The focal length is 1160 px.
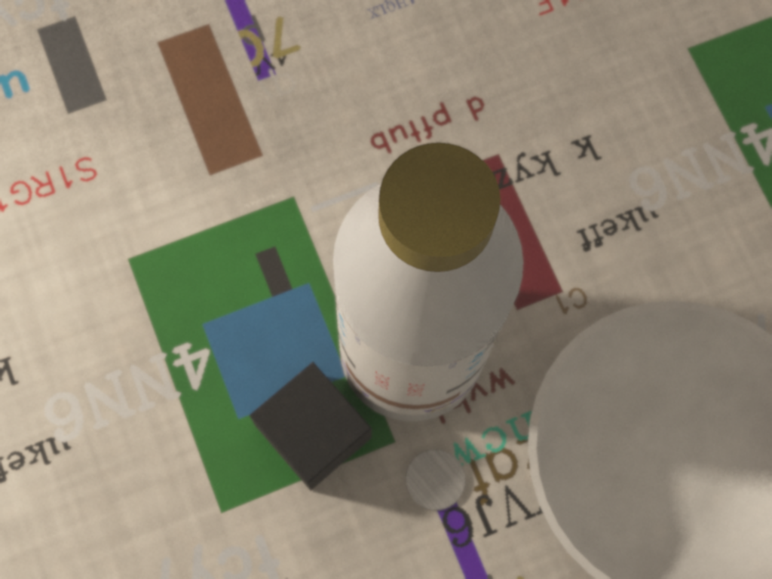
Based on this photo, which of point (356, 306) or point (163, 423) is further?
point (163, 423)

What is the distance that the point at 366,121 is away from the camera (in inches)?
18.71

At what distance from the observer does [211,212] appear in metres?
0.463

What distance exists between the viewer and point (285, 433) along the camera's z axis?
41.4 centimetres

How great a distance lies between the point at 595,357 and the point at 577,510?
0.056 meters

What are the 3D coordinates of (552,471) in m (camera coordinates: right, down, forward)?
(0.060, 0.066, 0.420)

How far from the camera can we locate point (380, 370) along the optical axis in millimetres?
367

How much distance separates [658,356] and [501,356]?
0.059 metres

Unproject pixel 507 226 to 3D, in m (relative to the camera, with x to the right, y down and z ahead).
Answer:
(0.034, -0.018, 0.328)

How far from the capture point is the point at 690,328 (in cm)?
43.1

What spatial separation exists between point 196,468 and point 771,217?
24.8 centimetres

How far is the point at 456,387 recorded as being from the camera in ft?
1.294

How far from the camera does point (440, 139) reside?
47.4 centimetres

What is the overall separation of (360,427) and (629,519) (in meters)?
0.106

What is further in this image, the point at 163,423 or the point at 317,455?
the point at 163,423

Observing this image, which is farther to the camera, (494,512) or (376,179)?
(376,179)

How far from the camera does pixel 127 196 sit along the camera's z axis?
0.464 meters

